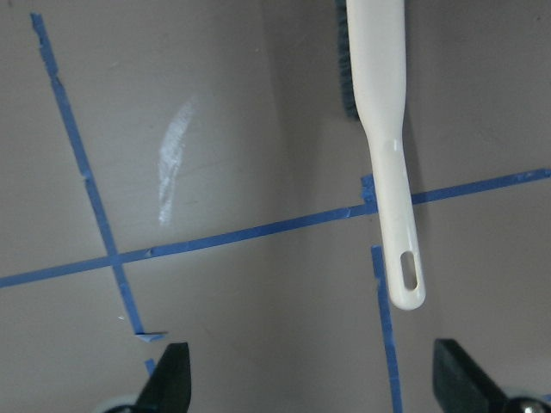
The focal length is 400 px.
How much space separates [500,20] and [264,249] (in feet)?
0.895

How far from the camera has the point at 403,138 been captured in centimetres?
34.2

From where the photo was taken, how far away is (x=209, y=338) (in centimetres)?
39.8

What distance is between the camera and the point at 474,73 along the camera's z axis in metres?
0.327

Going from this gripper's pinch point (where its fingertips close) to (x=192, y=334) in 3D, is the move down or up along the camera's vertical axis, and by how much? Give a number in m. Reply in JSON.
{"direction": "down", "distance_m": 0.068}

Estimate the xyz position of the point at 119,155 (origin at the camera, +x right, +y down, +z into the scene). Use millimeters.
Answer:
(-137, -46, 345)

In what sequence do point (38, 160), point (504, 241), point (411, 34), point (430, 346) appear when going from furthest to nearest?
point (430, 346), point (504, 241), point (38, 160), point (411, 34)

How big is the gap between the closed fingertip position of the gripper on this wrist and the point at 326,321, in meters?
0.242

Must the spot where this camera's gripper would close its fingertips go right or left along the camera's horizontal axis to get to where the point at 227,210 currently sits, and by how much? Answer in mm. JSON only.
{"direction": "left", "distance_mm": 58}

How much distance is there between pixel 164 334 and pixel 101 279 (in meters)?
0.082

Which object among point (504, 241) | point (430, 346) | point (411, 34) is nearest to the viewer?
point (411, 34)

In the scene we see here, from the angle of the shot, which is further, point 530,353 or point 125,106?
point 530,353

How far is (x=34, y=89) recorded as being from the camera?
32.9cm

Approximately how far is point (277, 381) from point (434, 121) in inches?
11.61

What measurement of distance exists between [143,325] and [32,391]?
0.485 feet

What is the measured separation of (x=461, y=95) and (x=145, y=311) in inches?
13.71

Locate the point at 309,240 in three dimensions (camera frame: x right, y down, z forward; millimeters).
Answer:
(29, 30, 369)

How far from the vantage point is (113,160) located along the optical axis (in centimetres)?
34.6

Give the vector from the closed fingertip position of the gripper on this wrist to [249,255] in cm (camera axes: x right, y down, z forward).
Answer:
(-3.9, -1.3, 21.2)

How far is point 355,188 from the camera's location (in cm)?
35.5

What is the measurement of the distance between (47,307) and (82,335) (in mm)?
43

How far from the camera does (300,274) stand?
37.8 cm

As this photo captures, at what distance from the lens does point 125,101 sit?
1.091 feet

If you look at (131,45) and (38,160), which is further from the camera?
(38,160)

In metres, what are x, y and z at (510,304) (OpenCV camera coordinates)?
(0.226, 0.094, 0.389)

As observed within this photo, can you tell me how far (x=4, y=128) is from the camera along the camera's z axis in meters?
0.338

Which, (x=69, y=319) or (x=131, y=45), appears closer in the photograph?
(x=131, y=45)
